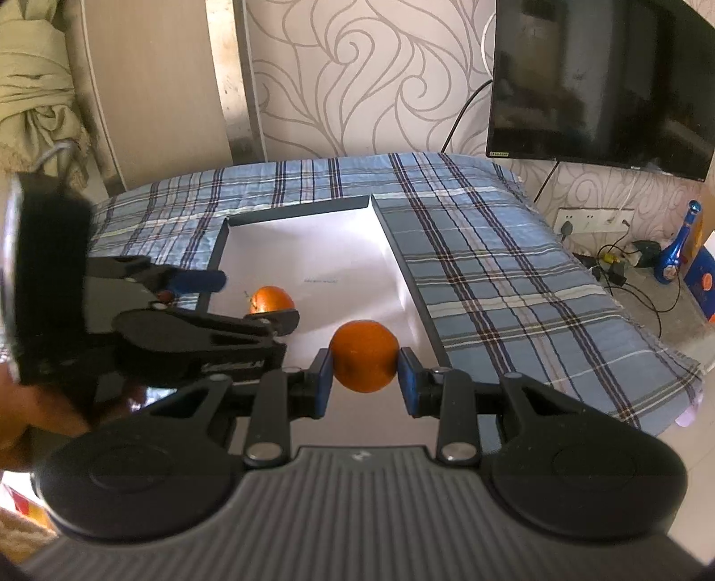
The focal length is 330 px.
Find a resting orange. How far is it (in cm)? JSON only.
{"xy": [363, 347], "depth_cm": 13.8}
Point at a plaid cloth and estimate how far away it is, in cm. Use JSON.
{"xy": [510, 301], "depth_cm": 29.6}
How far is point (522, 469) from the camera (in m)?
0.047
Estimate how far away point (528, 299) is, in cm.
29.7
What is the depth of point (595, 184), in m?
0.759
